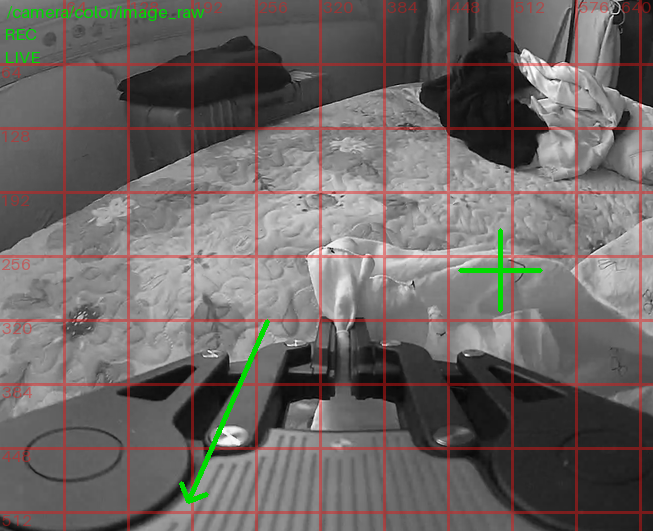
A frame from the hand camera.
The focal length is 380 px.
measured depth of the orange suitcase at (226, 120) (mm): 631
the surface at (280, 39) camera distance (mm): 974
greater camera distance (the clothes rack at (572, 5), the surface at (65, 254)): clothes rack at (572, 5)
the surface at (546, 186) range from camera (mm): 497
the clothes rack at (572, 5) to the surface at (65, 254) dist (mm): 1483
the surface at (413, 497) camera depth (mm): 49
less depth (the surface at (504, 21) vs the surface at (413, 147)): surface at (413, 147)
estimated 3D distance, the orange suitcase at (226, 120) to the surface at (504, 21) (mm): 1311
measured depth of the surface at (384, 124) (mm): 681
